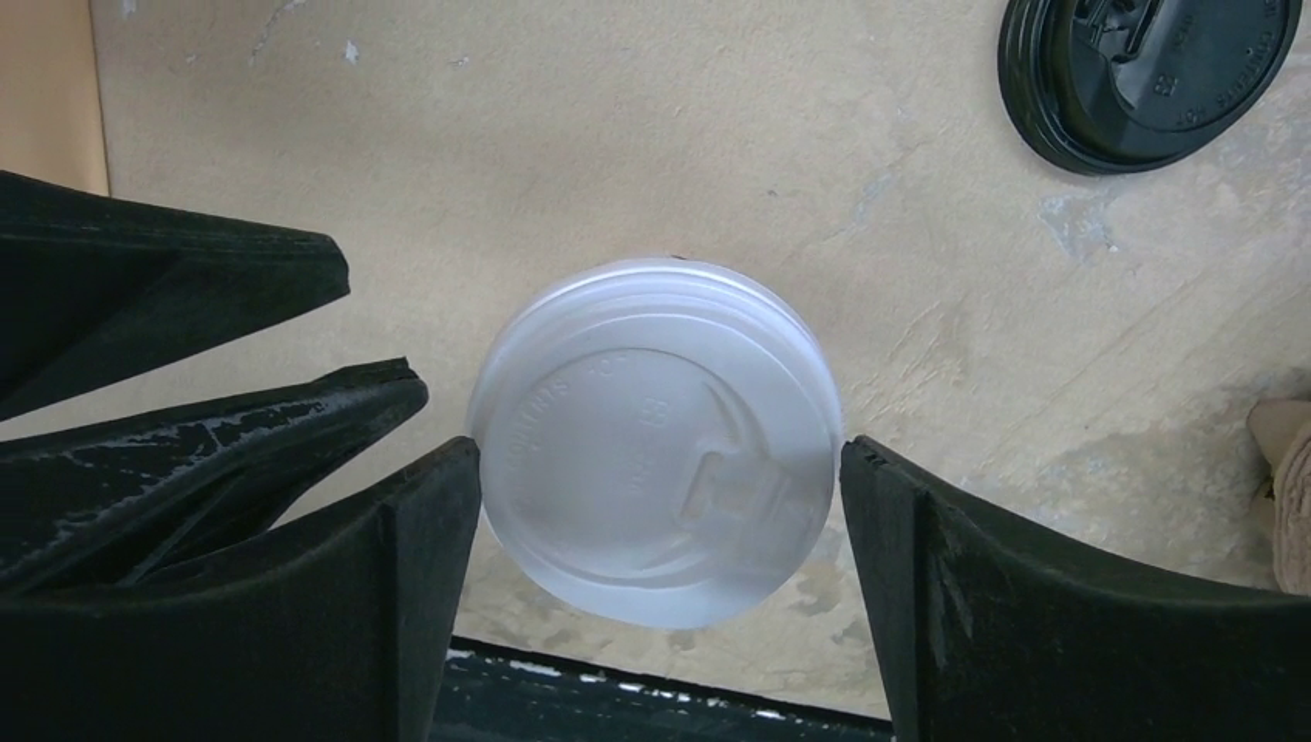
[INFO] the white round plastic lid at (657, 413) width: 3 in.
[INFO] farther object (the white round plastic lid at (657, 413) | the black round plastic lid at (1135, 76)): The black round plastic lid.
